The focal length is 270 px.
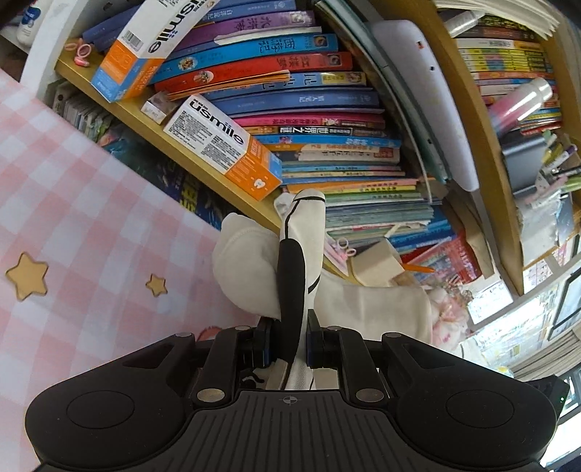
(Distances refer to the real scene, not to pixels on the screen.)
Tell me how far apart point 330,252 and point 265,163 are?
17.2cm

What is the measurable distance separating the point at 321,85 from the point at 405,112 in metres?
0.101

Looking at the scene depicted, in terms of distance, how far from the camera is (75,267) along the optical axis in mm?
149

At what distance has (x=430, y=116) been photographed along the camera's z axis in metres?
0.227

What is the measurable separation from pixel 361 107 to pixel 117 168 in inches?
11.15

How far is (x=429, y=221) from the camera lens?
416mm

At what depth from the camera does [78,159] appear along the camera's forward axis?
185mm

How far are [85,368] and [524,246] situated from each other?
606mm

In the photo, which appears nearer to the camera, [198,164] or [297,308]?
[297,308]

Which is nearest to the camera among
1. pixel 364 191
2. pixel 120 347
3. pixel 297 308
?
pixel 297 308

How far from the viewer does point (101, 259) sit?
17.0 centimetres

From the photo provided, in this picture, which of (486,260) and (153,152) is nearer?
(153,152)

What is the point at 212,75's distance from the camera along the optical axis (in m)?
0.251

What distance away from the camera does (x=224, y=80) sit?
0.255 meters

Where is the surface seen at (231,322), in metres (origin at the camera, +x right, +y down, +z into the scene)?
(-0.056, 0.069, 0.243)

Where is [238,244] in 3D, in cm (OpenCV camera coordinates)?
(-2.7, -0.2, 13.7)

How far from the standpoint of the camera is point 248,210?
12.18 inches

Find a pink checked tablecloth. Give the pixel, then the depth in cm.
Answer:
[91, 218], 17.7 cm
